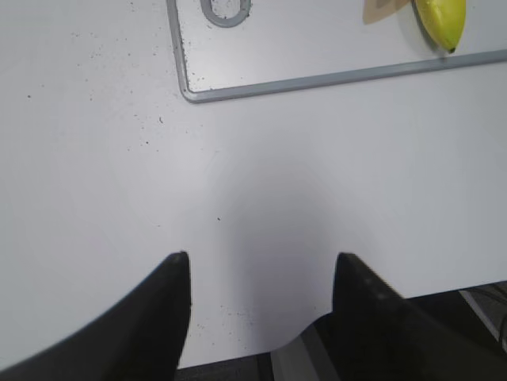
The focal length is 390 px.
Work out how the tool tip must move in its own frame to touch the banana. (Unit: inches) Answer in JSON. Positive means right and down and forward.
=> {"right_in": 5.5, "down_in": -3.3, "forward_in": 8.8}
